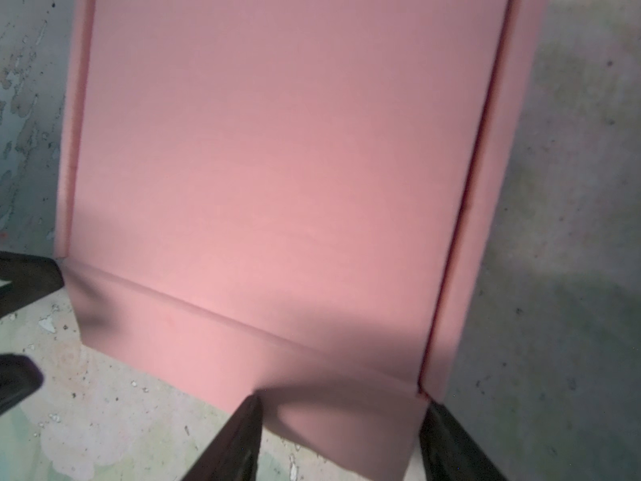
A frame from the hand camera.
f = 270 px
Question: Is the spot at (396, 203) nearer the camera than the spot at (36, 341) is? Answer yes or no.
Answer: yes

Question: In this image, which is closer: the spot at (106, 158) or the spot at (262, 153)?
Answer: spot at (262, 153)

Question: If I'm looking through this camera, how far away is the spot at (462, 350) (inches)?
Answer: 4.1

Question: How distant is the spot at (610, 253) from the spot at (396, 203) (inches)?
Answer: 3.4

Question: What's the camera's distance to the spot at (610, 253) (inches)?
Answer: 3.5

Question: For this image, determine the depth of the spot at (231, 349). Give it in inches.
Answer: 3.6

